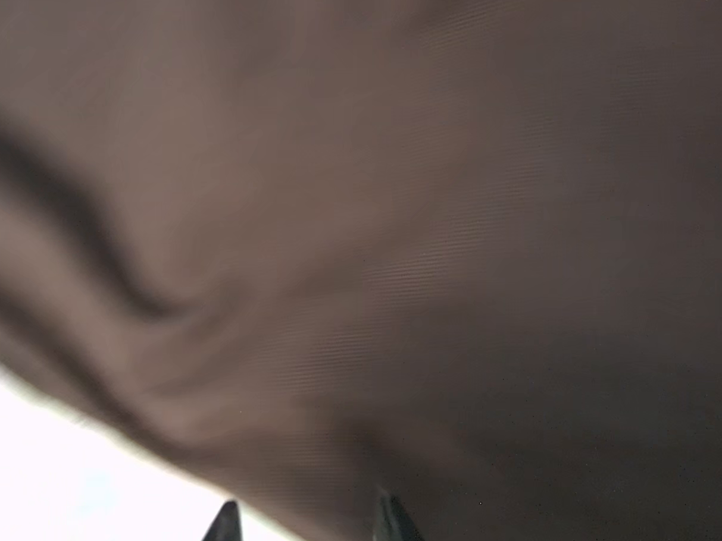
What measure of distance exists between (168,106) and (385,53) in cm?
7.4

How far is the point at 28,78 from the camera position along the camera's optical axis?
131mm

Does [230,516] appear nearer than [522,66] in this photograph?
Yes

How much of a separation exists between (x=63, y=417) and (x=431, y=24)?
0.618 feet

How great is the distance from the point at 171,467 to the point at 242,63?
0.138 meters

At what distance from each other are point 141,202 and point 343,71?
80 millimetres

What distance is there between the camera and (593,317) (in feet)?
0.452

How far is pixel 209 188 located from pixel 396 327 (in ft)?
0.252

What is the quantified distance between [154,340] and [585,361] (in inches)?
5.58

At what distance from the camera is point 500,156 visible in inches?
5.25

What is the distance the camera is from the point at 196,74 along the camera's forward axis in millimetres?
129

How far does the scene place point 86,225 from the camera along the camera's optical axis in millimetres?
131

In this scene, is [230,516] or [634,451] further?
[634,451]

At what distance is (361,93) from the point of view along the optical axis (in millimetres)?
131

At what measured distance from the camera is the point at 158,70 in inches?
5.12

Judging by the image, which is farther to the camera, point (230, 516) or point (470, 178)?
point (470, 178)

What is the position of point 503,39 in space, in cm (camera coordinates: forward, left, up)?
(13.0, -4.1, 6.5)

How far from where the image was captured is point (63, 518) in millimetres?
143

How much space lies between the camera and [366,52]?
0.425 feet

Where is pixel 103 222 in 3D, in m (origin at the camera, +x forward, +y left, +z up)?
(0.131, 0.092, 0.016)

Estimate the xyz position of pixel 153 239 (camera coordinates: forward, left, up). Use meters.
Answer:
(0.131, 0.073, 0.010)
